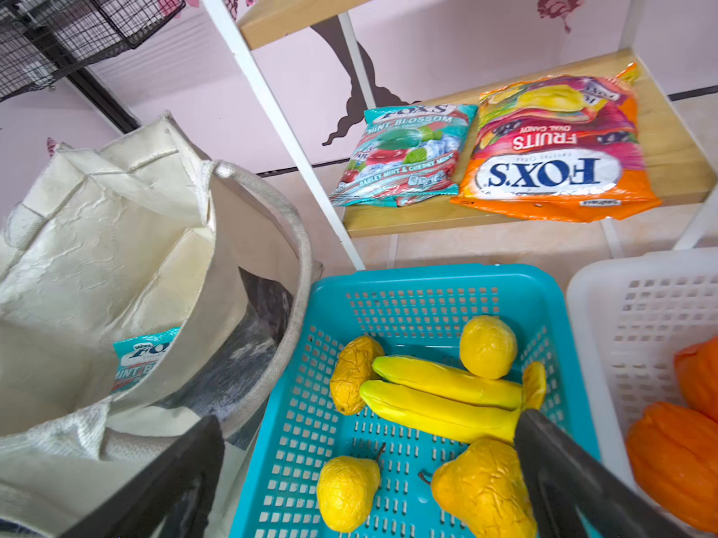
Depth check: which is nearer the camera, the spot at (x=619, y=188) or the spot at (x=529, y=450)?
=> spot at (x=529, y=450)
farther from camera: the spot at (x=234, y=183) than the spot at (x=63, y=357)? (yes/no)
=> no
Give the depth of the spot at (x=332, y=35) relative to the camera. [inches] Leave out the unit.
=> 20.6
Give me the range from the camera to the spot at (x=266, y=363). [inches] Leave out the unit.
=> 12.3
What distance separates the spot at (x=413, y=443) from the camera (inches)? Leave out the unit.
=> 12.8
Quick check: how far is the spot at (x=413, y=443) from the spot at (x=332, y=35) (inches)? Leave out the unit.
=> 23.8
Between the spot at (x=619, y=188) and the spot at (x=234, y=183), what's the distance (inches)? Leave out the unit.
=> 11.7
